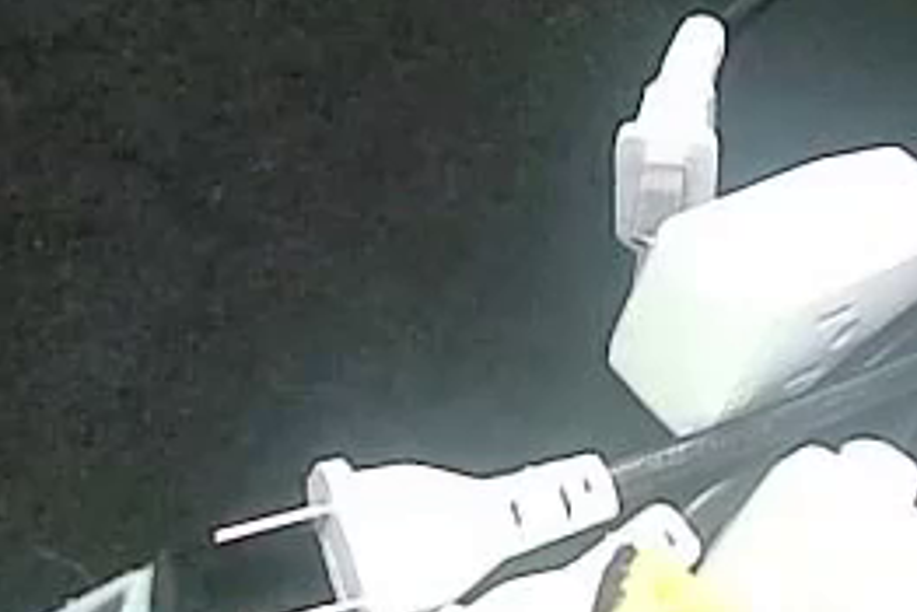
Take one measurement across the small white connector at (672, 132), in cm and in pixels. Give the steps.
Actual span ~ 1.4 cm
Opposite edges: (618, 129), (716, 135)
Apparent span = sqrt((716 - 618)**2 + (135 - 129)**2) = 98 px
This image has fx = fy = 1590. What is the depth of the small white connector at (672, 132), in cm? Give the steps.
Depth = focal length * actual span / apparent span = 1590 * 1.4 / 98 = 22.7 cm
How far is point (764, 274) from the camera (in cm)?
20.4
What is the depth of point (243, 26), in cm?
24.3
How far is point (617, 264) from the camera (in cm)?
24.1
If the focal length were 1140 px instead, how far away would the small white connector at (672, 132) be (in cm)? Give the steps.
Depth = focal length * actual span / apparent span = 1140 * 1.4 / 98 = 16.3 cm
